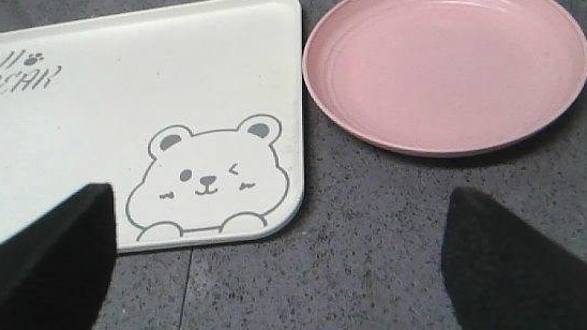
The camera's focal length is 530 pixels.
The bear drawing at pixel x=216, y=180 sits 264 millimeters from the gripper's fingertips.
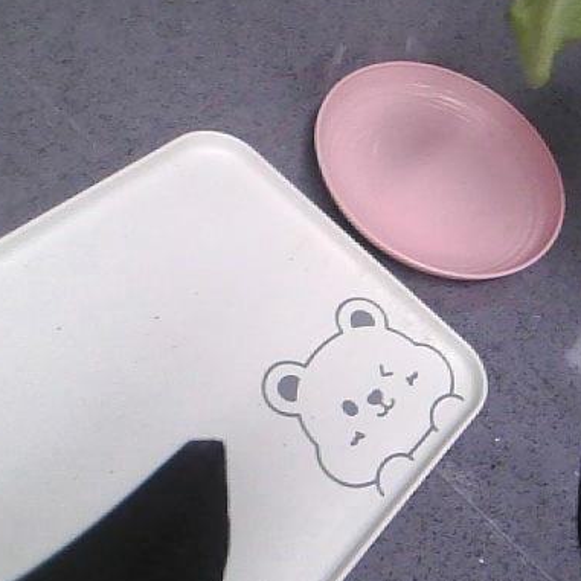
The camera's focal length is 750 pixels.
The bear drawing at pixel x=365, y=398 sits 352 millimeters from the gripper's fingertips.
